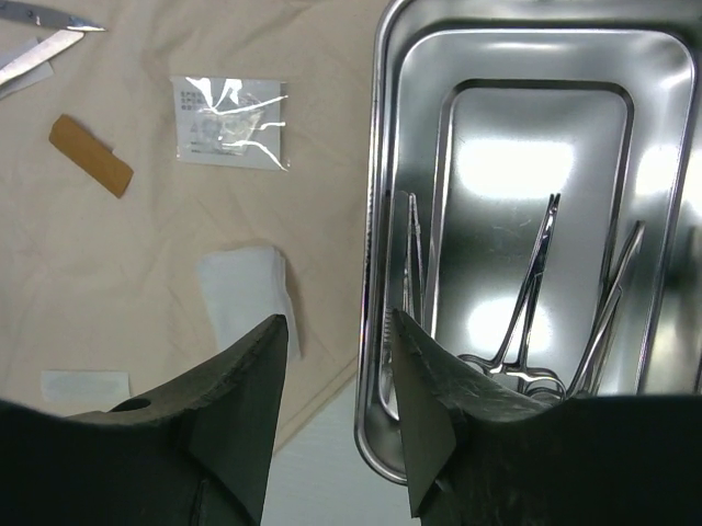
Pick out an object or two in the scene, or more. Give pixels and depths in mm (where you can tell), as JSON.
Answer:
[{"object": "brown strip", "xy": [91, 157], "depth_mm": 266}, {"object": "smaller clear packet", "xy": [231, 136]}]

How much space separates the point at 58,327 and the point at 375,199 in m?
0.24

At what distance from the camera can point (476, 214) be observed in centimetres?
23.5

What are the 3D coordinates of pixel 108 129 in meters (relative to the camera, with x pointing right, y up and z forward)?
(-0.150, 0.083, 0.263)

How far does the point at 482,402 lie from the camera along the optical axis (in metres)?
0.07

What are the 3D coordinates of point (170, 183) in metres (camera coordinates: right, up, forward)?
(-0.110, 0.050, 0.261)

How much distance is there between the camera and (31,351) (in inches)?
11.85

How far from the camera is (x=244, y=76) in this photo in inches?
9.52

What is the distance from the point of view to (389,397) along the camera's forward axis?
241 millimetres

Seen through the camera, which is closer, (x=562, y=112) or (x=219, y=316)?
(x=562, y=112)

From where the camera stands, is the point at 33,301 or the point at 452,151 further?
the point at 33,301

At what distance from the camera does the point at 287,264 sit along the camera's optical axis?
25.5 centimetres

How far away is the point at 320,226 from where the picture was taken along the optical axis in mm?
248

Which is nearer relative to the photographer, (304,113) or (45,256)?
(304,113)

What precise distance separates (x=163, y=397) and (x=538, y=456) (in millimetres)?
66

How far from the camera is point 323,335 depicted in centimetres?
25.8

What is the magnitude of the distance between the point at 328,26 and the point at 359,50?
0.070 ft

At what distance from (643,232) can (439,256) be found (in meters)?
0.10
